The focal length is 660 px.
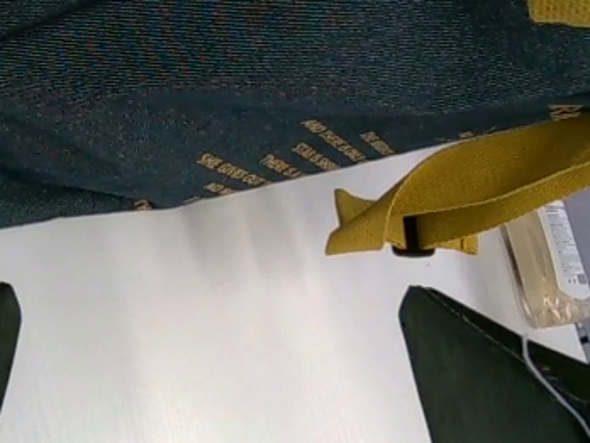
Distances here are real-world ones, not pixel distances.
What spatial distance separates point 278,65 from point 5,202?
177 millimetres

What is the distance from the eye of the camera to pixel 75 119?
28.0cm

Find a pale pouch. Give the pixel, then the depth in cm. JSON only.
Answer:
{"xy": [546, 263], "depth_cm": 69.7}

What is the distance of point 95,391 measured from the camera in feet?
1.179

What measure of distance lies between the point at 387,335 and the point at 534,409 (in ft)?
1.515

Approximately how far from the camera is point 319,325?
0.499 metres

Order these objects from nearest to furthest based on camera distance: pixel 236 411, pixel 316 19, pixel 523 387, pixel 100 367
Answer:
pixel 523 387
pixel 316 19
pixel 100 367
pixel 236 411

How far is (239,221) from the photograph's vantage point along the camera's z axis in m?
0.475

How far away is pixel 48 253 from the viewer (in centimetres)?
36.5

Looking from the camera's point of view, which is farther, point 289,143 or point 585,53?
point 289,143

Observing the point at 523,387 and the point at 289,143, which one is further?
the point at 289,143

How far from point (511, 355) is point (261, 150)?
233mm

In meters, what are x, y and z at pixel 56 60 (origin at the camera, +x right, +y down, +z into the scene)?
(-0.094, -0.064, 0.253)

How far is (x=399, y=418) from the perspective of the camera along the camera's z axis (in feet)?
1.729

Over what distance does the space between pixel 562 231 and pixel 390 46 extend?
532mm

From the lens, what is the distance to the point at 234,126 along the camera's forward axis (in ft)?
0.979

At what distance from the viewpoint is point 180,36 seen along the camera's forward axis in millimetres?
248

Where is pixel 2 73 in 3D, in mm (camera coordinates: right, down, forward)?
(-119, -60, 257)
